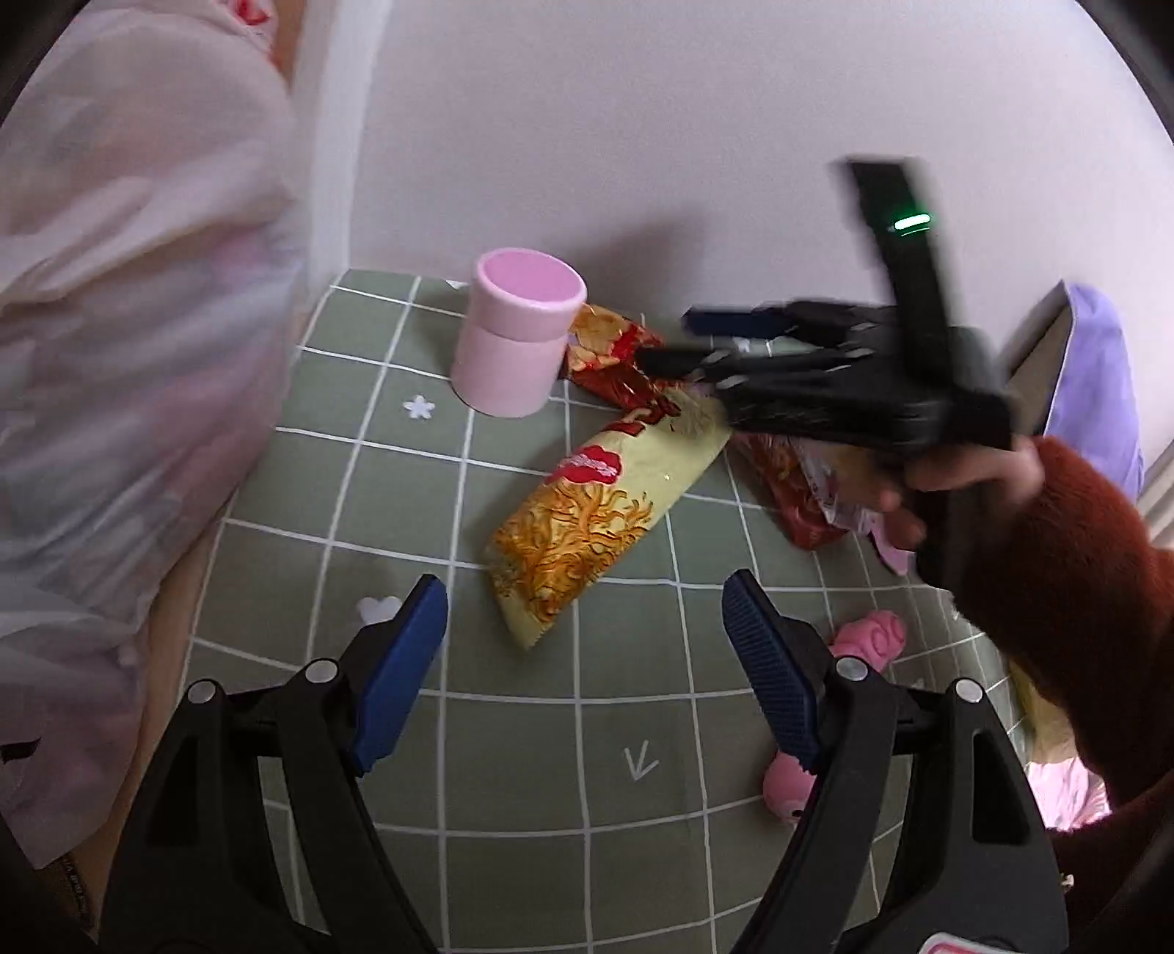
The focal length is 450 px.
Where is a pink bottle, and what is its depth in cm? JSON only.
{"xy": [527, 296], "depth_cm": 17.1}
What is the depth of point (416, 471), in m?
0.178
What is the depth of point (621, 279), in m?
0.269
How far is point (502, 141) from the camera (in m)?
0.193
